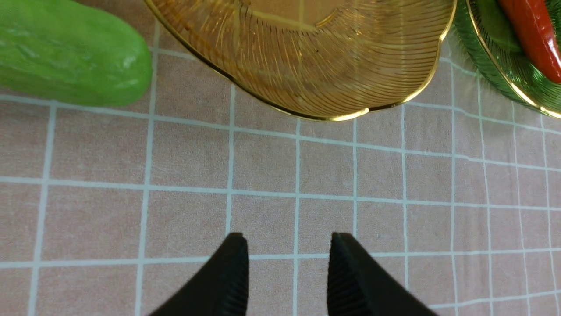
Operator: Find an amber plate and give the pixel.
Robot: <315, 57>
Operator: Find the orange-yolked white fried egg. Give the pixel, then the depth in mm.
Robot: I'd need a view that shows the orange-yolked white fried egg, and this one doesn't.
